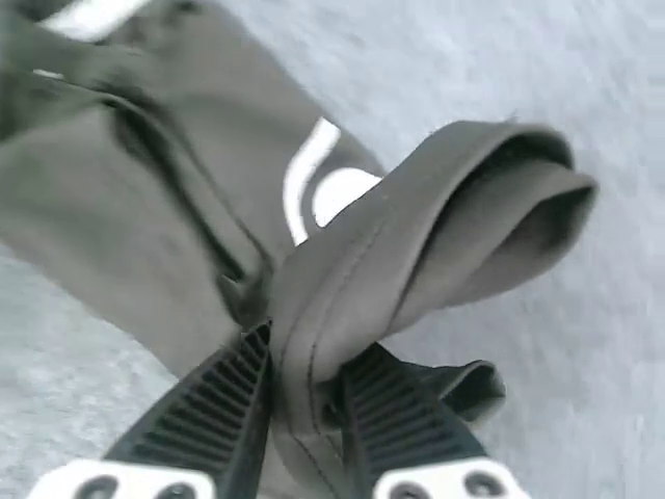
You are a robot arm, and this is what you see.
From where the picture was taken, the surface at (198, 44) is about 19.9cm away.
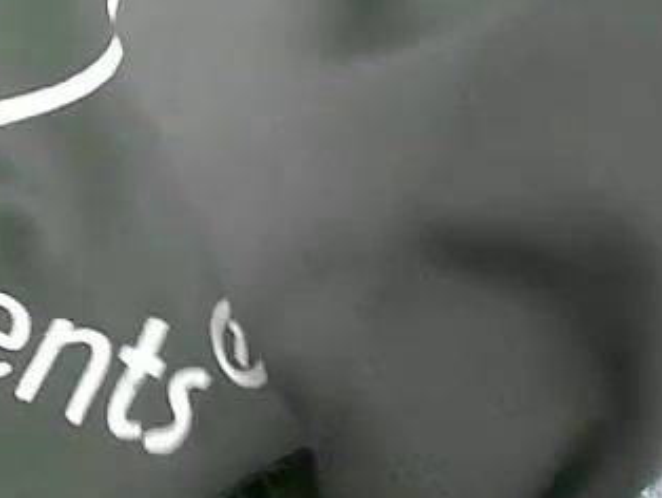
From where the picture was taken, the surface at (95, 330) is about 14.0cm away.
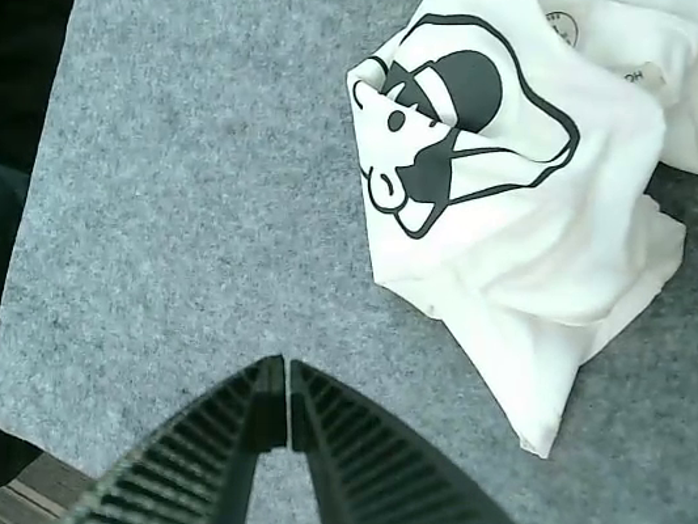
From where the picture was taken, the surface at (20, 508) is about 129.8cm away.
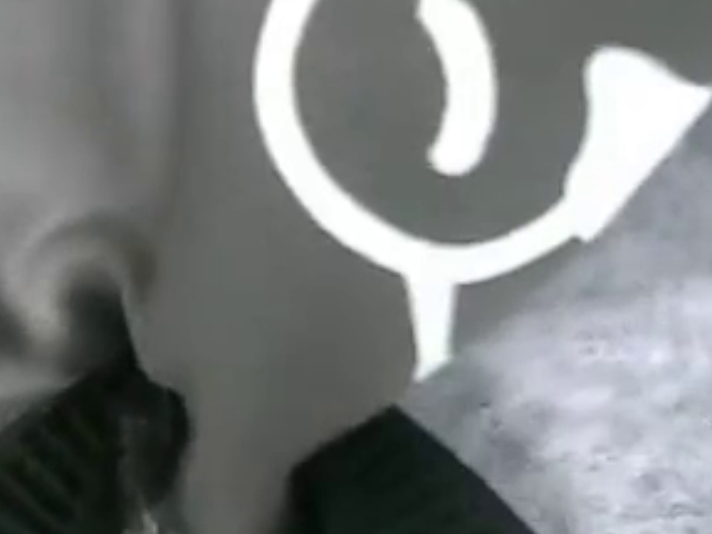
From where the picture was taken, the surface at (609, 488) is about 13.2cm away.
